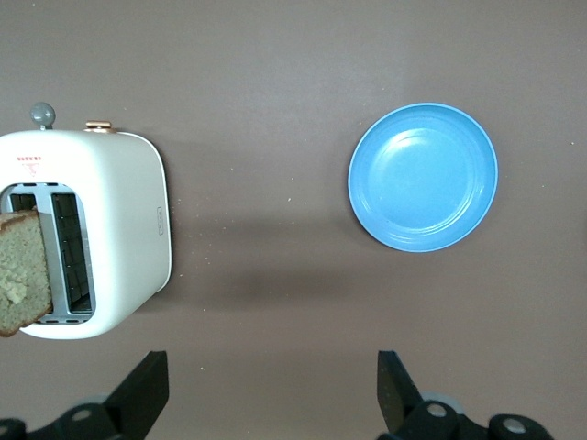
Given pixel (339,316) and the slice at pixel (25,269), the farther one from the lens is pixel (339,316).
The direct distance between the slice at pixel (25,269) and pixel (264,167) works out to 295 millimetres.
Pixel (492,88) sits 469 millimetres from the camera.
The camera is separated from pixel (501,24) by 454 millimetres.
